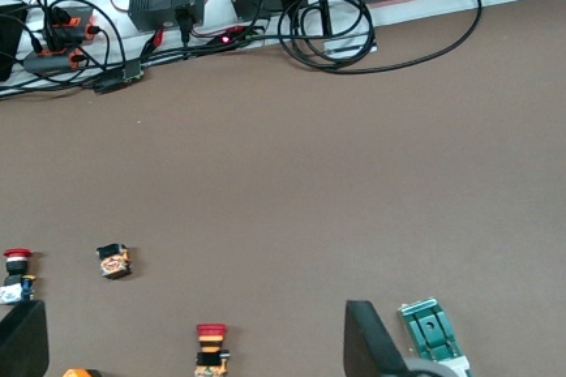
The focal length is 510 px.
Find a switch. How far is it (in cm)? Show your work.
Location: (437, 333)
Edge pixels: (423, 358), (457, 342)
Apparent size = √((457 − 423)² + (358 − 342)²) = 38 px
Real size ≈ 4.1 cm
Distance from the camera = focal length × real size / apparent size = 510 × 4.1 / 38 = 55.0 cm
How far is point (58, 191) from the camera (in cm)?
80.5
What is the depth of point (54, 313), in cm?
72.1
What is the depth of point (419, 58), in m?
0.75
